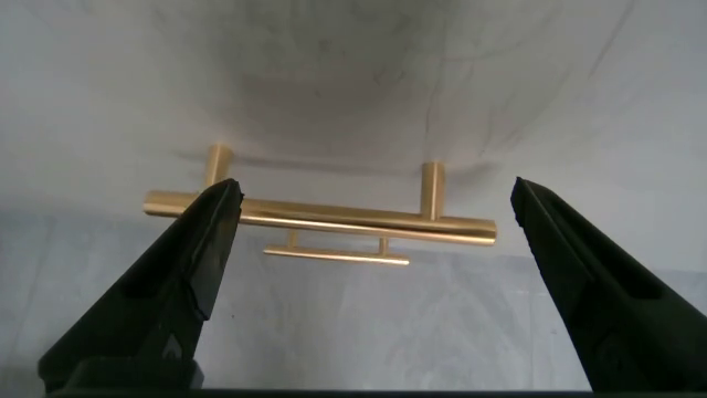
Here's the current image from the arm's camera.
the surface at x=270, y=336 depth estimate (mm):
535
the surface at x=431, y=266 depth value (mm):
548
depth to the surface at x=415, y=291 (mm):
541
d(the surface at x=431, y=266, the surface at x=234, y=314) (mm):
308
